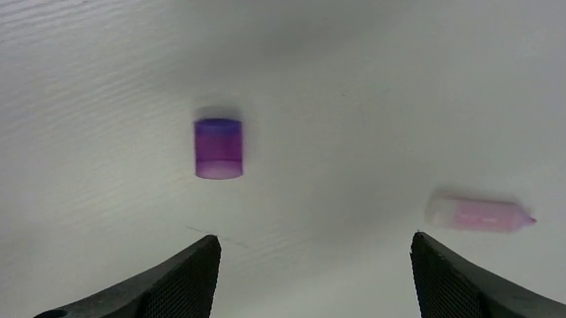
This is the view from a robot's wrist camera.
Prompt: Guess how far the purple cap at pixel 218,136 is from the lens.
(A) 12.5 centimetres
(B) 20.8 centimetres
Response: (B) 20.8 centimetres

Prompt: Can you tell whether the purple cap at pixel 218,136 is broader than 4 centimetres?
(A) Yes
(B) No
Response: (B) No

